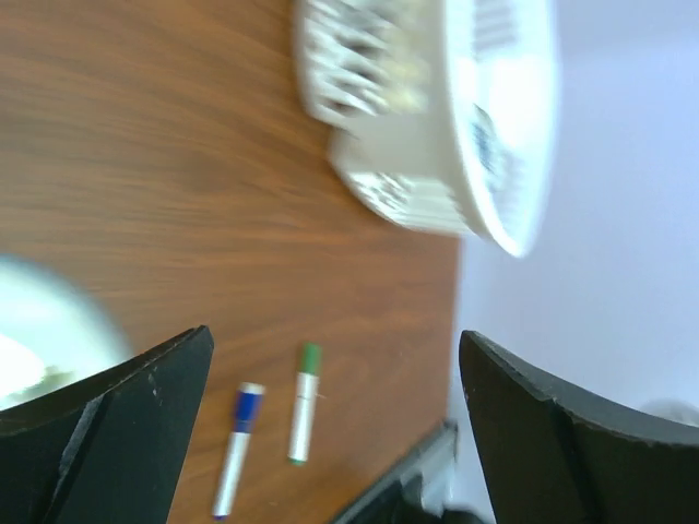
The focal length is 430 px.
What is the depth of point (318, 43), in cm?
36.4
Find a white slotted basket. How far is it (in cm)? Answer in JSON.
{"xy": [435, 90], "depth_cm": 30.9}
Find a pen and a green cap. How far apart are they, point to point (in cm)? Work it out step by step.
Pen: pixel (307, 382), depth ≈ 43.3 cm
Green cap: pixel (311, 349), depth ≈ 44.0 cm
Offset across the image ≈ 3.2 cm
Depth offset = 44.0 - 43.3 = 0.7 cm
Distance = √(offset across the image² + depth offset²) = √(3.2² + 0.7²) = 3.3 cm
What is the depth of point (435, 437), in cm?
80.0
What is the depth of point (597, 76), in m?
0.768
